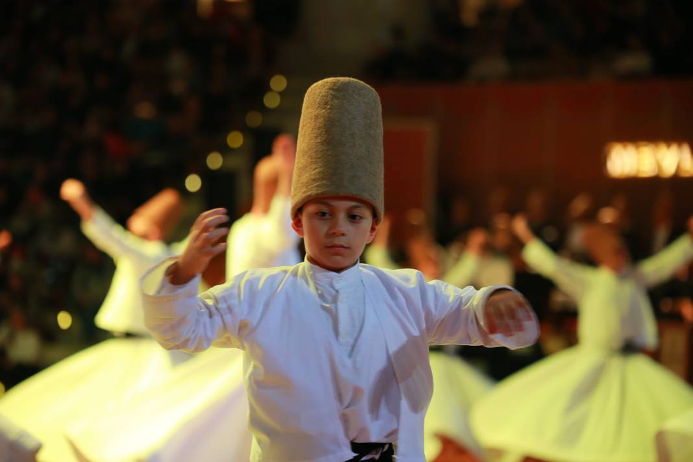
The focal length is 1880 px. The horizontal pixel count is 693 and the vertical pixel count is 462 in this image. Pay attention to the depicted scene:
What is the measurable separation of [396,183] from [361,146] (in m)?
18.0

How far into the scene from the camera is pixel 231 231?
413 inches

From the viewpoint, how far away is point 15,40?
70.5 feet

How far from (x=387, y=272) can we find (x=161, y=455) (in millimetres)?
3047

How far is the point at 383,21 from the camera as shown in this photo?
24953mm

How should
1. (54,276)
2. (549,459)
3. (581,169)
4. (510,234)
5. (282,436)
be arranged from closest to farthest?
(282,436)
(549,459)
(54,276)
(510,234)
(581,169)

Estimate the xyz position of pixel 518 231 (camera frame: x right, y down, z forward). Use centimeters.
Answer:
(116, 1, 1273)

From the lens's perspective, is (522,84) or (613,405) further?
(522,84)

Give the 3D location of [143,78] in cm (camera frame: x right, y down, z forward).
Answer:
(-223, -167, 2059)

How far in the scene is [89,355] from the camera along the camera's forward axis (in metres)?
11.2

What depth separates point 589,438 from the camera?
37.0 feet

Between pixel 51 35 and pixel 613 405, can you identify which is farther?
pixel 51 35

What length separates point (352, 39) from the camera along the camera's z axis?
82.0 feet

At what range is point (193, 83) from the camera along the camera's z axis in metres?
20.4

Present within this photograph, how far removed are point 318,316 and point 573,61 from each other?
17.6 metres

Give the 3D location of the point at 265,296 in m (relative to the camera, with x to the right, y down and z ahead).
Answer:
(-0.22, 0.18, 5.09)

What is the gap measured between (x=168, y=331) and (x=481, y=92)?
1871 centimetres

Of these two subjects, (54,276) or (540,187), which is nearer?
(54,276)

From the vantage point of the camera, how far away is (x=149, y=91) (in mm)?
20344

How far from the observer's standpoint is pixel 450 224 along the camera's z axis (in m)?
21.2

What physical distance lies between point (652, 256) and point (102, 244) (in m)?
8.68

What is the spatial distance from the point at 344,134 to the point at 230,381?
140 inches

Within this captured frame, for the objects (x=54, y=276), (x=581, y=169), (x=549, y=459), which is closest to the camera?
(x=549, y=459)
